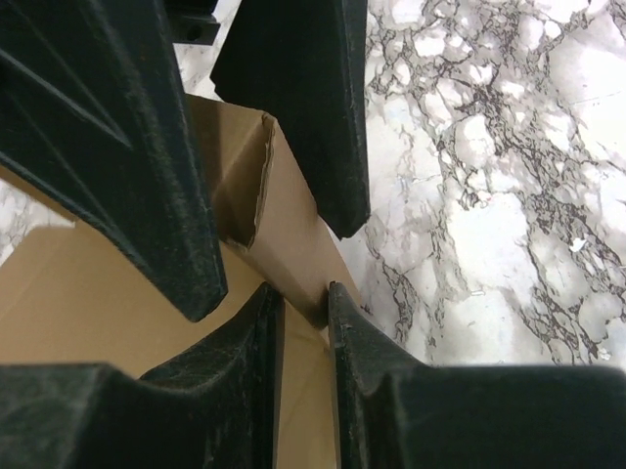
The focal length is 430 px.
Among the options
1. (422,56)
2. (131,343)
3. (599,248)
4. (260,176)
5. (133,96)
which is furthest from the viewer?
(422,56)

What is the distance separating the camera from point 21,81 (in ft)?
0.293

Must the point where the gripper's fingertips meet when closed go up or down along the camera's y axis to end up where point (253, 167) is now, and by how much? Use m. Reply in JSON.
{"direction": "up", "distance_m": 0.036}

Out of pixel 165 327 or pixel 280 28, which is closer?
pixel 280 28

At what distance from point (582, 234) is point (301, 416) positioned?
0.167 metres

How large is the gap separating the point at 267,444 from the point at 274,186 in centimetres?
6.0

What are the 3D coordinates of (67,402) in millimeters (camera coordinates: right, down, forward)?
(-19, 13, 32)

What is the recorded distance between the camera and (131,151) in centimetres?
7.8

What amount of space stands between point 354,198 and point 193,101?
52 millimetres

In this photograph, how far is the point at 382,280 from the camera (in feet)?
0.734

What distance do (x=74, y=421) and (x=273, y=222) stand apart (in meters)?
0.077

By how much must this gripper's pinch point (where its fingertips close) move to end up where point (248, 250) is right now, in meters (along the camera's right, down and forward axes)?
(-0.013, -0.016, -0.050)

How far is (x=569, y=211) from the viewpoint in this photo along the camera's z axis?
0.221 m

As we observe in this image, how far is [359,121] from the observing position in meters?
0.122

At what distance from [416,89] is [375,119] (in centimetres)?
3.7

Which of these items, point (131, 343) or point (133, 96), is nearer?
point (133, 96)

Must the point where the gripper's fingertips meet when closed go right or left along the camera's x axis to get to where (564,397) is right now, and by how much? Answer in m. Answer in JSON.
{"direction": "right", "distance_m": 0.021}

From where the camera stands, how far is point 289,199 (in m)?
0.114

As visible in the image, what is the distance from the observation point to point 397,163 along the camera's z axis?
257mm

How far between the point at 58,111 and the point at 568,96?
275 millimetres

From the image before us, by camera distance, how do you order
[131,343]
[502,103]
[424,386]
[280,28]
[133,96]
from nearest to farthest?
[424,386] → [133,96] → [280,28] → [131,343] → [502,103]

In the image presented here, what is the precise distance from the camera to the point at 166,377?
71mm

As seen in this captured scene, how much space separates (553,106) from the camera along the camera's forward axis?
0.254 metres

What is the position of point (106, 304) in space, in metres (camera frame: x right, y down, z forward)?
(-0.119, 0.040, 0.245)

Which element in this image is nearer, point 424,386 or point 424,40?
point 424,386

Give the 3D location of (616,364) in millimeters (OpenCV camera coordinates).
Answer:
(135, 58, 184)

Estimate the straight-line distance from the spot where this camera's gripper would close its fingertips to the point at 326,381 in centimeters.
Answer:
7.1
